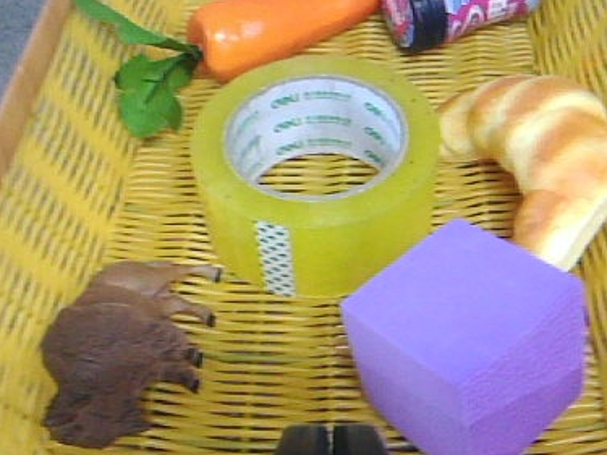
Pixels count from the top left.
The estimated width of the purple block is 80 millimetres.
